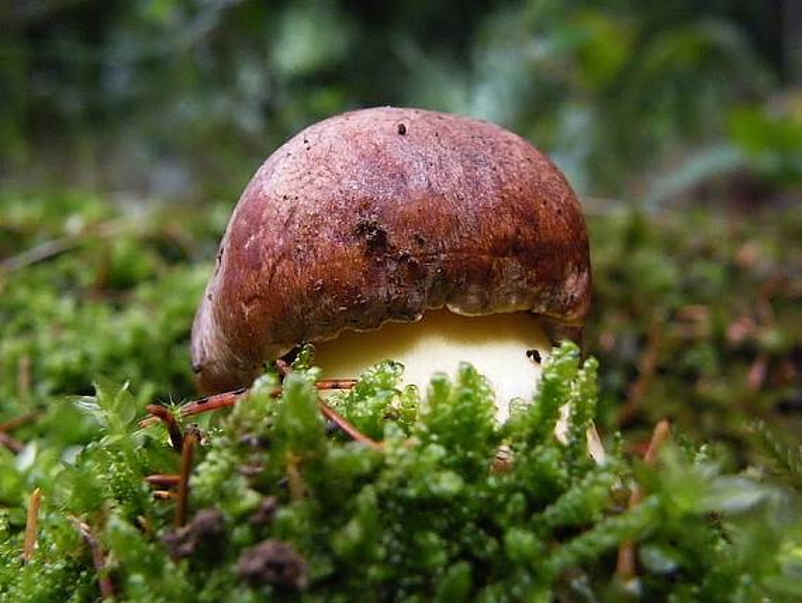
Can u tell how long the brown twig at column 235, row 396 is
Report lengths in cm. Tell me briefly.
It measures roughly 3.2 centimeters.
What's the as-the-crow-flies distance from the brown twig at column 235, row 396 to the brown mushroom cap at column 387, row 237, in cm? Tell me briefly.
~3.2 centimeters
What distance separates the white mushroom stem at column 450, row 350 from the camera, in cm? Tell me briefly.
Close to 18.0 centimeters.
